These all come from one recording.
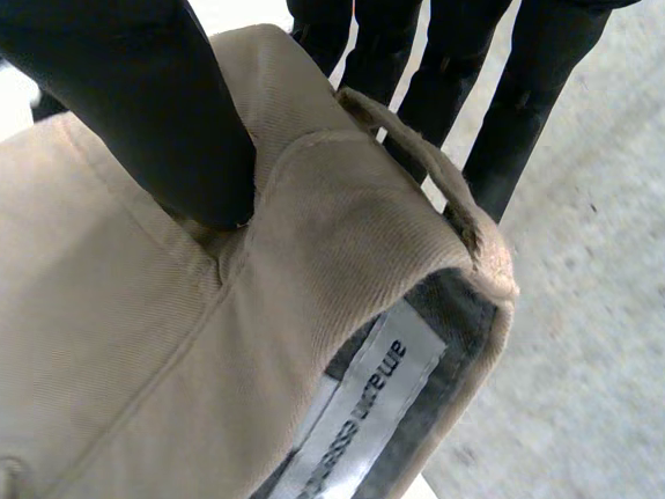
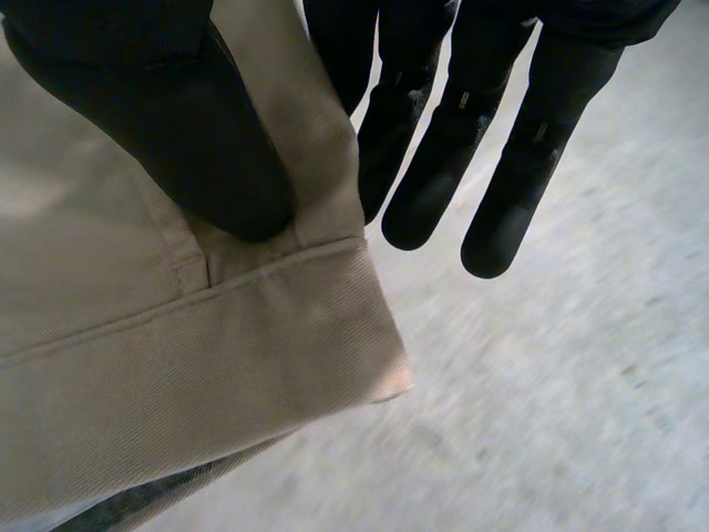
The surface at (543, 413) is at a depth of 0.618 m.
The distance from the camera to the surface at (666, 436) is 0.621 m.
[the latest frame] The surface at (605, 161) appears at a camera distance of 0.820 m.
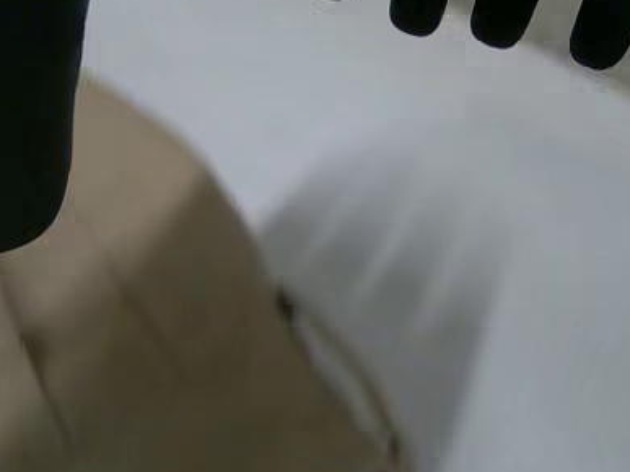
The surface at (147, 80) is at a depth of 0.329 m.
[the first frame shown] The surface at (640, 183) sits 0.584 m from the camera.
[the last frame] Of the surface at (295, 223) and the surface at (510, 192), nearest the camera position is the surface at (295, 223).
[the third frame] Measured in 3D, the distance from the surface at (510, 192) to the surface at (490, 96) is 0.122 m.
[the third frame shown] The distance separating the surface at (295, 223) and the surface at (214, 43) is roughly 0.167 m.
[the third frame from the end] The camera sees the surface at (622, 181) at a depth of 0.594 m.
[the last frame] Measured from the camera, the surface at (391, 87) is 0.389 m away.
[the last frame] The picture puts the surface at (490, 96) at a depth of 0.422 m.
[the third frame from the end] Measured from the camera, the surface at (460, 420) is 0.651 m away.
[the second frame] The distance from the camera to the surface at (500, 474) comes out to 0.580 m.
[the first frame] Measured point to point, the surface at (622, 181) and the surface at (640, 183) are 0.019 m apart.
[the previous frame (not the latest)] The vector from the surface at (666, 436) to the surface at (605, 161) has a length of 0.485 m.
